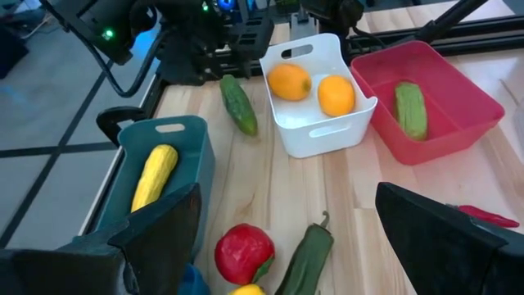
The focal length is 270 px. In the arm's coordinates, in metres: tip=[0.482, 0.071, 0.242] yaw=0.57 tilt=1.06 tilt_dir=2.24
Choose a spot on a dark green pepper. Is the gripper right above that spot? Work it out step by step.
Dark green pepper: pixel (307, 258)
Going straight down, the gripper lands: below the image
Offset right in the image ≈ 0.001 m
Offset up in the image ≈ 0.044 m
Image right, in the arm's axes = (cos(yaw), sin(yaw)) = (cos(0.57), sin(0.57)) = (0.842, 0.540)
Image up, in the arm's axes = (-sin(yaw), cos(yaw)) = (-0.540, 0.842)
Move = offset right × image right + offset up × image up = 0.001 × (0.842, 0.540) + 0.044 × (-0.540, 0.842) = (-0.023, 0.038) m
New position = tip + move = (0.482, 0.071) + (-0.023, 0.038) = (0.459, 0.109) m
Length of the move = √((-0.023)² + 0.038²) = 0.044 m
Lined up (within 0.02 m)? 0.044 ≥ 0.02, so no
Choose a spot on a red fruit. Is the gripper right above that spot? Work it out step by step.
Red fruit: pixel (243, 252)
Going straight down, the gripper lands: below the image
Offset right in the image ≈ -0.065 m
Offset up in the image ≈ 0.043 m
Image right, in the arm's axes = (cos(yaw), sin(yaw)) = (cos(0.57), sin(0.57)) = (0.842, 0.540)
Image up, in the arm's axes = (-sin(yaw), cos(yaw)) = (-0.540, 0.842)
Move = offset right × image right + offset up × image up = -0.065 × (0.842, 0.540) + 0.043 × (-0.540, 0.842) = (-0.078, 0.001) m
New position = tip + move = (0.482, 0.071) + (-0.078, 0.001) = (0.404, 0.072) m
Length of the move = √((-0.078)² + 0.001²) = 0.078 m
Lined up (within 0.02 m)? 0.078 ≥ 0.02, so no
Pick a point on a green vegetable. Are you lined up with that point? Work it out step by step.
Green vegetable: pixel (411, 111)
Going straight down, the gripper lands: below the image
Offset right in the image ≈ 0.171 m
Offset up in the image ≈ 0.235 m
Image right, in the arm's axes = (cos(yaw), sin(yaw)) = (cos(0.57), sin(0.57)) = (0.842, 0.540)
Image up, in the arm's axes = (-sin(yaw), cos(yaw)) = (-0.540, 0.842)
Move = offset right × image right + offset up × image up = 0.171 × (0.842, 0.540) + 0.235 × (-0.540, 0.842) = (0.017, 0.290) m
New position = tip + move = (0.482, 0.071) + (0.017, 0.290) = (0.499, 0.361) m
Length of the move = √(0.017² + 0.290²) = 0.290 m
Lined up (within 0.02 m)? 0.290 ≥ 0.02, so no
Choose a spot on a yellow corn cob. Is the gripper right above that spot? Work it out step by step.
Yellow corn cob: pixel (154, 176)
Going straight down, the gripper lands: below the image
Offset right in the image ≈ -0.212 m
Offset up in the image ≈ 0.169 m
Image right, in the arm's axes = (cos(yaw), sin(yaw)) = (cos(0.57), sin(0.57)) = (0.842, 0.540)
Image up, in the arm's axes = (-sin(yaw), cos(yaw)) = (-0.540, 0.842)
Move = offset right × image right + offset up × image up = -0.212 × (0.842, 0.540) + 0.169 × (-0.540, 0.842) = (-0.270, 0.028) m
New position = tip + move = (0.482, 0.071) + (-0.270, 0.028) = (0.212, 0.099) m
Length of the move = √((-0.270)² + 0.028²) = 0.271 m
Lined up (within 0.02 m)? 0.271 ≥ 0.02, so no
